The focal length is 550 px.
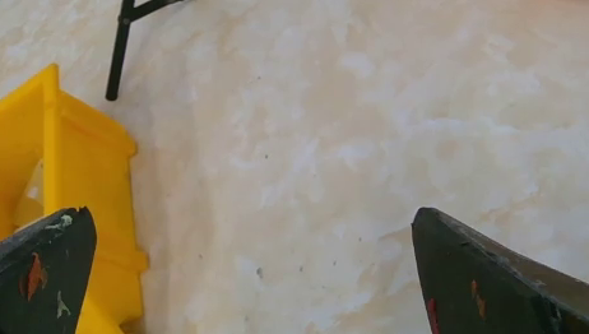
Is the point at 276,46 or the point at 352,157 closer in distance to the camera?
the point at 352,157

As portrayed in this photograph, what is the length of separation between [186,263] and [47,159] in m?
0.102

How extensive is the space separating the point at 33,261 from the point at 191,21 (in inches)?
13.32

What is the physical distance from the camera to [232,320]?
1.004ft

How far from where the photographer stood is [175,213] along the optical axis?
35.5 centimetres

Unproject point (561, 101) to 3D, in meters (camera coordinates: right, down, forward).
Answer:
(0.126, -0.031, 0.266)

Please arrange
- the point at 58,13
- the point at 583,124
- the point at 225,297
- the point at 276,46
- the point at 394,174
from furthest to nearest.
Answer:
the point at 58,13
the point at 276,46
the point at 225,297
the point at 394,174
the point at 583,124

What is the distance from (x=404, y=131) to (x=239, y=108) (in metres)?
0.116

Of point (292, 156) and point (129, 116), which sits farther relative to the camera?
point (129, 116)

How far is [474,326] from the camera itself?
11.0 cm

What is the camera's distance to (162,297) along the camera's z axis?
33.5 cm

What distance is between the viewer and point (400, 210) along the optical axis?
0.283 meters

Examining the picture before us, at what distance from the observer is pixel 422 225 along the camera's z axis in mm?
145

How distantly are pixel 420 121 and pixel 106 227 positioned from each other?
19.4 centimetres

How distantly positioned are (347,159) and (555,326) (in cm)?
22.8

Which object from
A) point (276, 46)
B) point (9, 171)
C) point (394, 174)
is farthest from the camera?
point (9, 171)

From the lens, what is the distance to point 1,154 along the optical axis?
1.288ft

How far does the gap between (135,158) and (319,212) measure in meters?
0.158

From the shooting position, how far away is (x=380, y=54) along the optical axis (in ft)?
1.064

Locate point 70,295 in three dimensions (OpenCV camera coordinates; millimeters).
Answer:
(-55, 31, 132)

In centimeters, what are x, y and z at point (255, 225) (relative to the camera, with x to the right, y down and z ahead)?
(-2.3, 3.3, 32.2)

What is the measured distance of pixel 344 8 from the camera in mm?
351

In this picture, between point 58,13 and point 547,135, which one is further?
point 58,13
